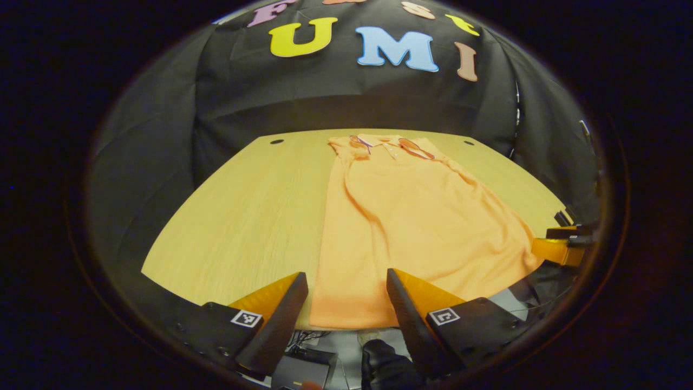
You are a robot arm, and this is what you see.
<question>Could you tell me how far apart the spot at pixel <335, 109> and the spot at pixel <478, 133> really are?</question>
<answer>702 millimetres</answer>
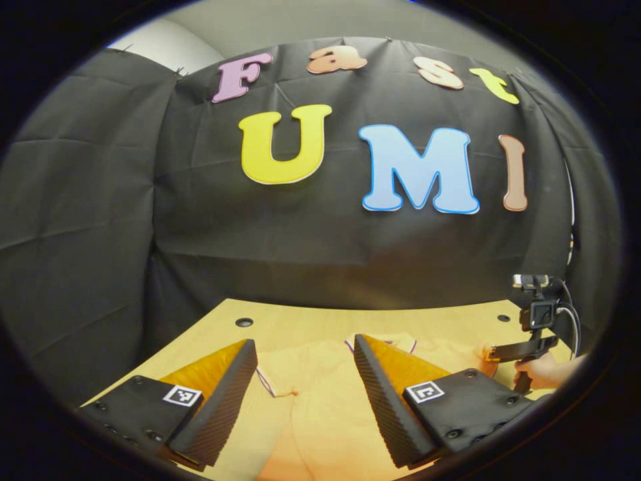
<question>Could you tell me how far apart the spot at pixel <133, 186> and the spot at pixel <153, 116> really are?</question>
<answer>420 millimetres</answer>
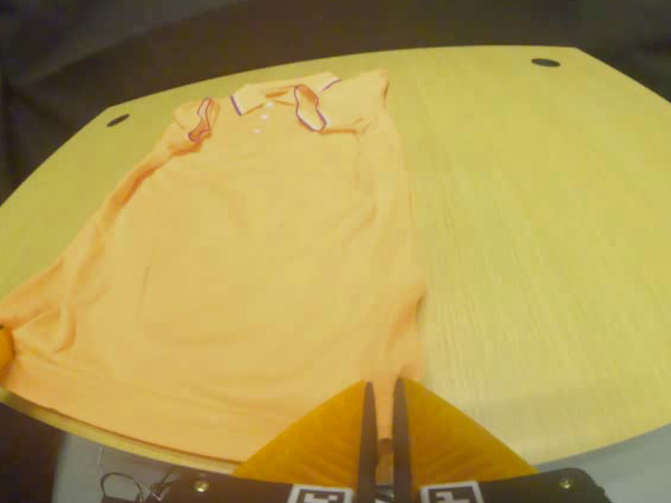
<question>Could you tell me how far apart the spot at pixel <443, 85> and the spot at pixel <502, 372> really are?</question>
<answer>462 millimetres</answer>
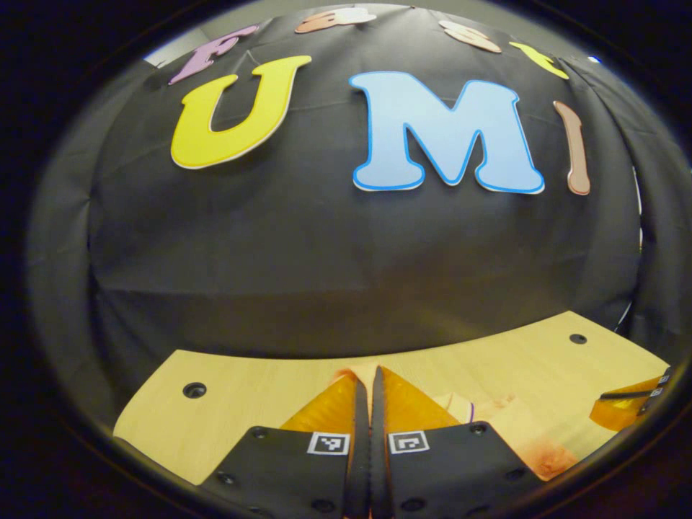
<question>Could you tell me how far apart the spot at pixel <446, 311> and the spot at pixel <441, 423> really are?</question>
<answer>349 millimetres</answer>
